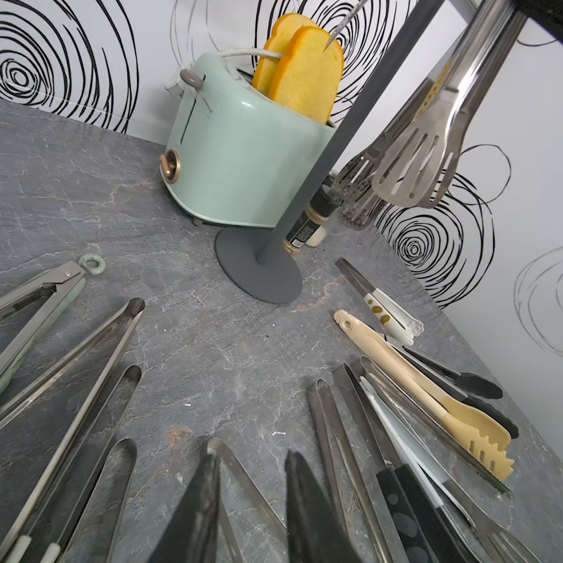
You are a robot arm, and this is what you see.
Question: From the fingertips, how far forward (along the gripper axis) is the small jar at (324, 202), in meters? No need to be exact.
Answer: 0.38 m.

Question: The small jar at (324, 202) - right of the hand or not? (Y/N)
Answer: Y.

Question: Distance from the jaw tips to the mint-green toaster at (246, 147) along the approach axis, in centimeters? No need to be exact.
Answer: 33 cm.

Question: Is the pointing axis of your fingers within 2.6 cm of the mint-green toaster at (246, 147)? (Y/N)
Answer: N.

